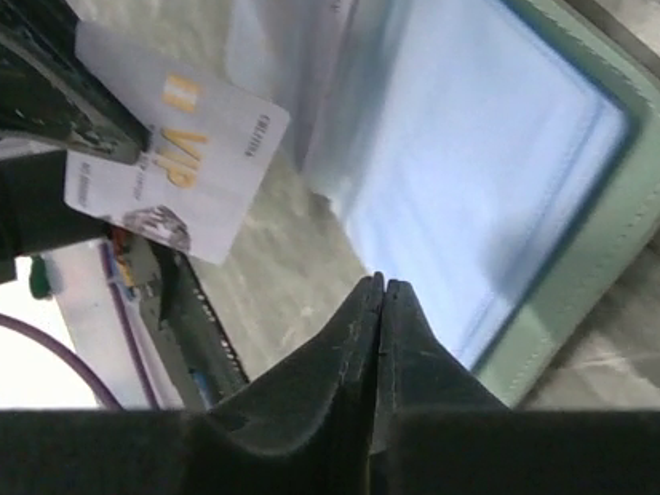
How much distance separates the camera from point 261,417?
0.251 feet

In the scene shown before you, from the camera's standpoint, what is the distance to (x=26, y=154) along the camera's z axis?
467 mm

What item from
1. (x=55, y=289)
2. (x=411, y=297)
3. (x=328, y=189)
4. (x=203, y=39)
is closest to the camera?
(x=411, y=297)

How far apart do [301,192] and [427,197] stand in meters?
0.087

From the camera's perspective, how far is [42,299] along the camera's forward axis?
3.387ft

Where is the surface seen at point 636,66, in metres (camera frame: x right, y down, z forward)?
(0.053, -0.031, 0.113)

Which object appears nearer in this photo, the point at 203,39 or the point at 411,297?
the point at 411,297

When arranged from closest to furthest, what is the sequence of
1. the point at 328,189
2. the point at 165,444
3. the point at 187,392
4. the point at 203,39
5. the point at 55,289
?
the point at 165,444 < the point at 328,189 < the point at 203,39 < the point at 187,392 < the point at 55,289

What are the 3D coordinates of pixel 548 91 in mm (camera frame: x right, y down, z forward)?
(42, -30, 126)

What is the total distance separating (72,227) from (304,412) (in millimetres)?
407

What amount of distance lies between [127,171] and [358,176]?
0.069m

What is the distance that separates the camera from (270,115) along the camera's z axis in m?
0.180

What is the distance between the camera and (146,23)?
0.348 metres

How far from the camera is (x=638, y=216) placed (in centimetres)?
11.8

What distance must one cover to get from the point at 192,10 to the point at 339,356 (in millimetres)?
231

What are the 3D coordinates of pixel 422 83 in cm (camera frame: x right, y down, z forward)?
(2.2, -3.8, 15.9)

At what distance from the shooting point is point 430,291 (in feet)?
0.583

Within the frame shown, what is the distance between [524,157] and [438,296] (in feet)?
0.166

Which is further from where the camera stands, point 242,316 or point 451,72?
point 242,316

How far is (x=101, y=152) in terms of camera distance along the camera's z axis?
0.642 feet

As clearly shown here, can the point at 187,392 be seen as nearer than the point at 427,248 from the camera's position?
No

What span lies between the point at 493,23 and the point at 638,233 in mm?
51

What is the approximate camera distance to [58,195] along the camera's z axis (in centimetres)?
44.3
